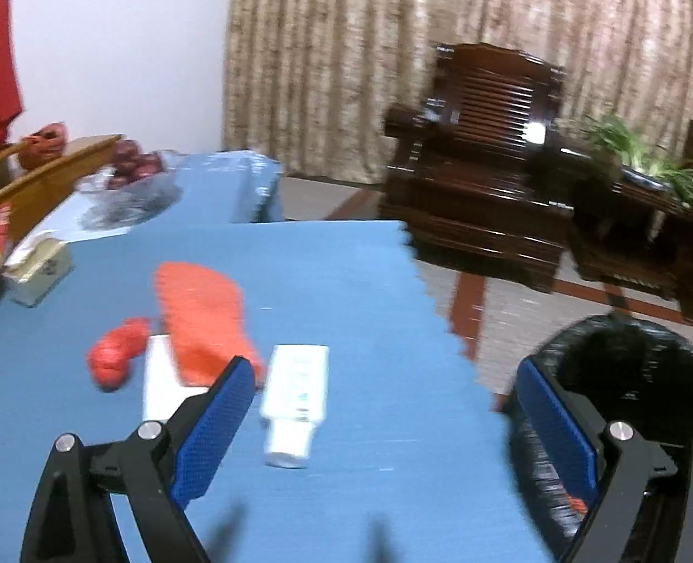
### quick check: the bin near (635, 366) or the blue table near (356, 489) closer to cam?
the blue table

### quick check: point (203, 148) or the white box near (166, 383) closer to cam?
the white box near (166, 383)

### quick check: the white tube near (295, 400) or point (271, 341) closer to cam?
the white tube near (295, 400)

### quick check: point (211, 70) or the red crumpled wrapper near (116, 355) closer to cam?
the red crumpled wrapper near (116, 355)

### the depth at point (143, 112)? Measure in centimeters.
162.2 cm

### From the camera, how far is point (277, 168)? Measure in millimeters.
1042 mm

